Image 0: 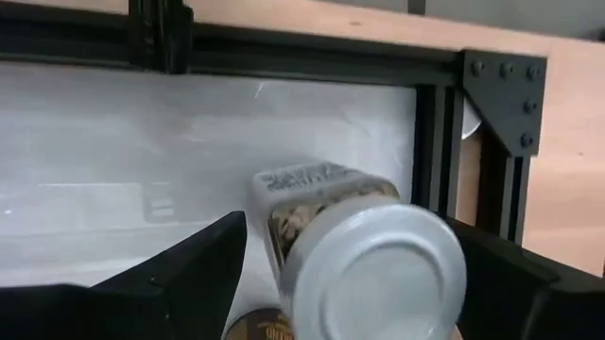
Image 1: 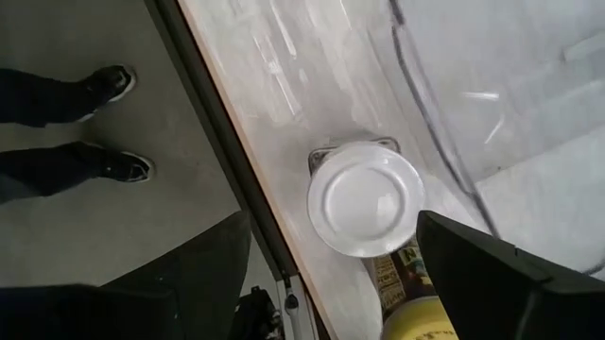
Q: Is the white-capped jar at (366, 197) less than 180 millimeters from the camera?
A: Yes.
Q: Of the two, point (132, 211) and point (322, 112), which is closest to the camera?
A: Point (322, 112).
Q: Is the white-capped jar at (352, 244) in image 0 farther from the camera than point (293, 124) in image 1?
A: No.
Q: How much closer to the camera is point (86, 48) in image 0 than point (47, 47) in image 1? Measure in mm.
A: 1000 millimeters.
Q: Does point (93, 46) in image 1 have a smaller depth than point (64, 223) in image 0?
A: No.
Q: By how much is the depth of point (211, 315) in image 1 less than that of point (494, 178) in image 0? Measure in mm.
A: 126 millimeters.
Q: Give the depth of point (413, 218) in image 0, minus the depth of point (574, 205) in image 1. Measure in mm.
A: -146 millimeters.
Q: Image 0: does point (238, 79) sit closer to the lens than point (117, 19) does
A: No.
